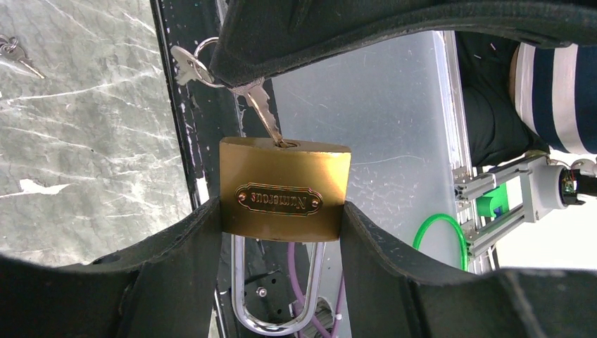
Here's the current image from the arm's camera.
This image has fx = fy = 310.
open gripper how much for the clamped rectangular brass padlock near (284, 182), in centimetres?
5.5

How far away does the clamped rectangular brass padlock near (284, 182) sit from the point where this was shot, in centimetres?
13.0

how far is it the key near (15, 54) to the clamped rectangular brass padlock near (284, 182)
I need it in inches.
11.1

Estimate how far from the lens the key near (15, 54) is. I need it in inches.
10.0

